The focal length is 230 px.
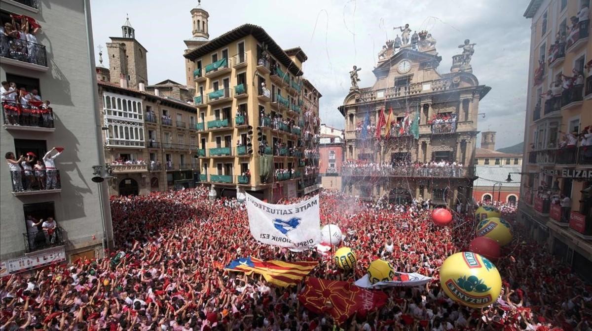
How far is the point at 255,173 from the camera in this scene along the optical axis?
867 inches

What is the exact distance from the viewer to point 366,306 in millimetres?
7281

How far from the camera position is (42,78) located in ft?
33.1

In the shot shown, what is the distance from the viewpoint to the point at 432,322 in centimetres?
673

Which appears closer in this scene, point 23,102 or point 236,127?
point 23,102

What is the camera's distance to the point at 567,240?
11.0m

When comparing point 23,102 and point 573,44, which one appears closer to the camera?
point 23,102

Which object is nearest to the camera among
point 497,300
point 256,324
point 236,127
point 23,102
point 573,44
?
point 256,324

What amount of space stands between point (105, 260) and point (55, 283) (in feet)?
7.20

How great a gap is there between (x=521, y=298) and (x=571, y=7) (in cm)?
1585

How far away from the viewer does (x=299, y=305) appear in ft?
25.5

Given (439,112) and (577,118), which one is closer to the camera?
(577,118)

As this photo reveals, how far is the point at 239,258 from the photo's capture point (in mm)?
10734

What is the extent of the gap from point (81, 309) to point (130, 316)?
148 centimetres

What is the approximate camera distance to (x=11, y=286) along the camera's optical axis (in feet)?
28.5

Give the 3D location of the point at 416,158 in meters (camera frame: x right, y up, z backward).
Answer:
(12.31, 0.68, -23.67)

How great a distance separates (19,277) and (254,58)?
790 inches

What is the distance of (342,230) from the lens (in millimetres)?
14258

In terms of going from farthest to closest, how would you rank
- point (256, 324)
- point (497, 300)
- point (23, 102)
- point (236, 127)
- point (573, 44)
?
1. point (236, 127)
2. point (573, 44)
3. point (23, 102)
4. point (497, 300)
5. point (256, 324)

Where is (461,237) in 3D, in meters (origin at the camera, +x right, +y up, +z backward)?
(9.93, -4.33, -13.91)

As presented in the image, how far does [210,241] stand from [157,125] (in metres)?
23.5

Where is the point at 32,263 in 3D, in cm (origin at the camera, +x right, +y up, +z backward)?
(-1129, -417, -994)

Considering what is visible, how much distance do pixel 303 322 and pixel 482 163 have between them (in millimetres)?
46334
